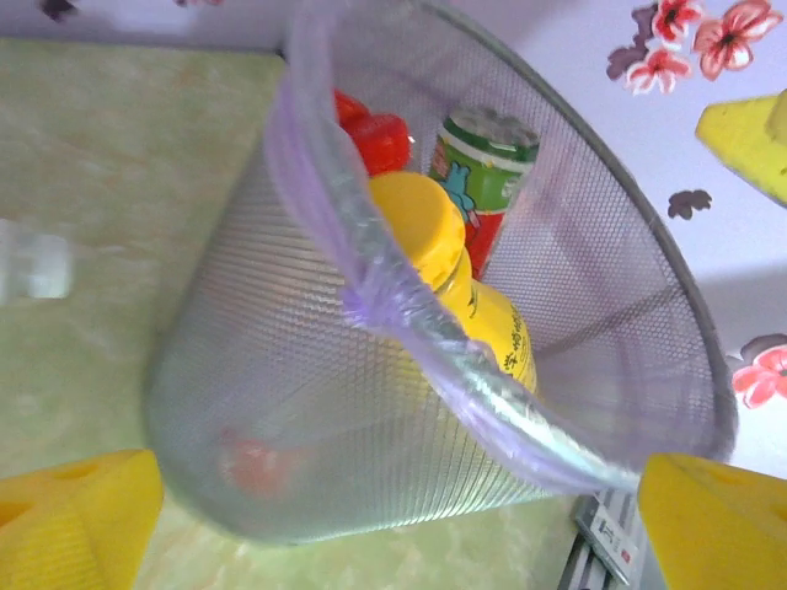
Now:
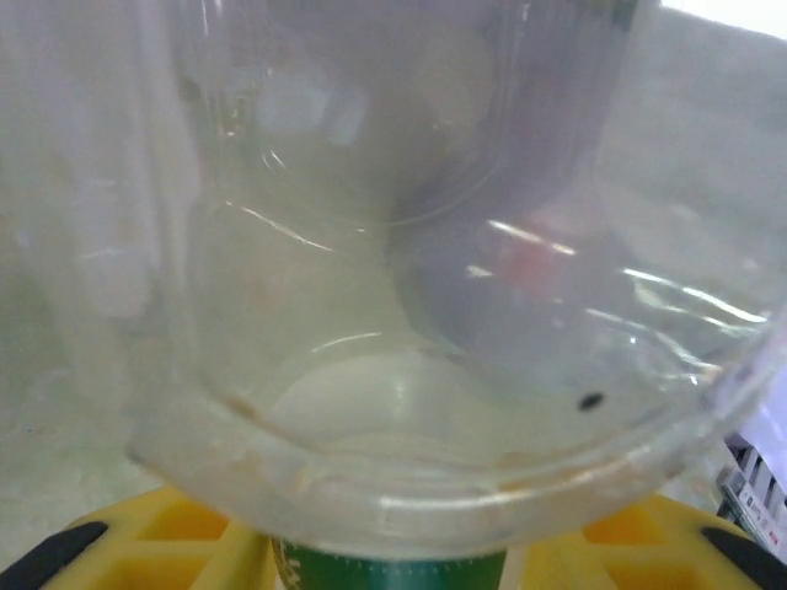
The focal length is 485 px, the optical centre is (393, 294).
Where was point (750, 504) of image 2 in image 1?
[603, 528]
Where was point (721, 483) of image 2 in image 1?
[574, 516]
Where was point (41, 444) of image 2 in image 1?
out of view
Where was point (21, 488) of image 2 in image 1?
out of view
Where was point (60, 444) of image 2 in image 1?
out of view
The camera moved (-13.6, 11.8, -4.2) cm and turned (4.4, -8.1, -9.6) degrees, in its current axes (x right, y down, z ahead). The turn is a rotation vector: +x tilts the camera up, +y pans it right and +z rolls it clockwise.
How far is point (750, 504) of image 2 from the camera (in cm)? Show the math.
In image 1: (603, 528)
Lens distortion: small
Without the rotation = (603, 528) rotated by (-4.4, 8.1, 9.6) degrees = (650, 637)
Parallax in y = 637 − 504 = 133 px
Pixels from centre = 637 − 294 = 343 px
Depth = (focal length × move down − pixels from centre × move ahead) / parallax = (485 × 11.8 − 343 × (-4.2)) / 133 = (5723 − (-1440.6)) / 133 = 7163.6 / 133 = 53.9 cm
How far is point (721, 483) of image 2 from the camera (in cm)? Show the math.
In image 1: (574, 516)
Lens distortion: small
Without the rotation = (574, 516) rotated by (-4.4, 8.1, 9.6) degrees = (618, 615)
Parallax in y = 615 − 483 = 132 px
Pixels from centre = 615 − 294 = 321 px
Depth = (focal length × move down − pixels from centre × move ahead) / parallax = (485 × 11.8 − 321 × (-4.2)) / 132 = (5723 − (-1348.2)) / 132 = 7071.2 / 132 = 53.6 cm
